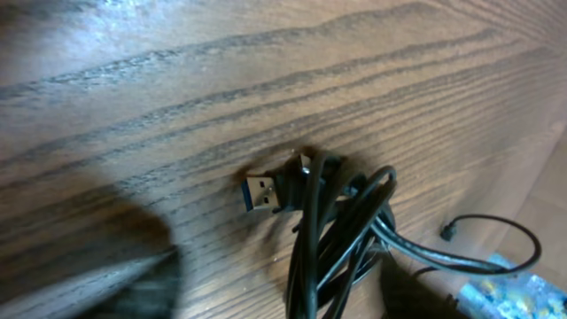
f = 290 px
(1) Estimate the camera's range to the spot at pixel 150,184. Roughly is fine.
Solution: 8 cm
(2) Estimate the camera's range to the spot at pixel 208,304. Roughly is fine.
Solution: 12 cm
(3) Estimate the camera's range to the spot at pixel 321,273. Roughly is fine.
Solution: 12 cm
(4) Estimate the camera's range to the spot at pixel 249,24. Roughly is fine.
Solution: 8 cm
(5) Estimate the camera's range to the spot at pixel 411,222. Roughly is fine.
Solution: 25 cm
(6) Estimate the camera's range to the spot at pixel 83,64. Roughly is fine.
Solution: 6 cm
